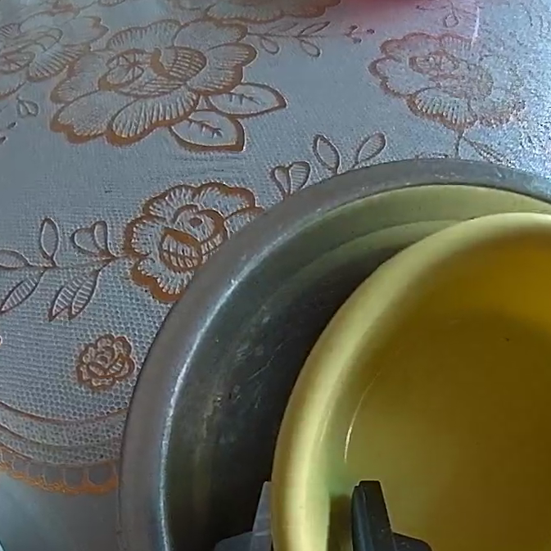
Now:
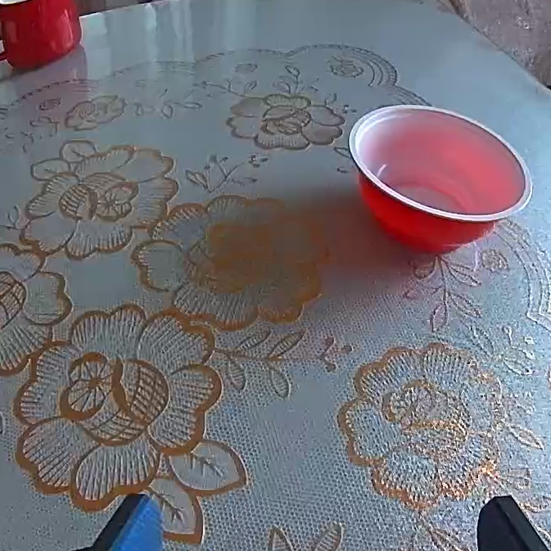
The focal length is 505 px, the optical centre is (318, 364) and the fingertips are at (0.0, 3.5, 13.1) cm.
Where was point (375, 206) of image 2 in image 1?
out of view
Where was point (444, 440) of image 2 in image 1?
[471, 88]
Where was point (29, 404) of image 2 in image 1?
[66, 90]
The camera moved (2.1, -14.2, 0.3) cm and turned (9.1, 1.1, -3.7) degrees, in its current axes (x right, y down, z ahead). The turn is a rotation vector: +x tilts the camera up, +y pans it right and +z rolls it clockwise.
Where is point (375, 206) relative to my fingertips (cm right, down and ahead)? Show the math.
Match in image 1: out of view, so can't triangulate
Depth ≈ 28.6 cm
Right of the camera ≈ 3.4 cm
Down from the camera ≈ -9.3 cm
Offset = (right, down, depth) - fingertips = (3.4, -9.3, 28.6) - (0.0, 3.5, 13.1) = (3.4, -12.8, 15.5) cm
Between the fingers? no
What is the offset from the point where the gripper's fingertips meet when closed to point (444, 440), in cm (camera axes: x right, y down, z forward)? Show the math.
Match in image 1: (471, 88)
Lens distortion: too large to triangulate
Depth ≈ 24.8 cm
Right of the camera ≈ 6.4 cm
Down from the camera ≈ 3.9 cm
Offset = (right, down, depth) - fingertips = (6.4, 3.9, 24.8) - (0.0, 3.5, 13.1) = (6.4, 0.4, 11.7) cm
Between the fingers? no
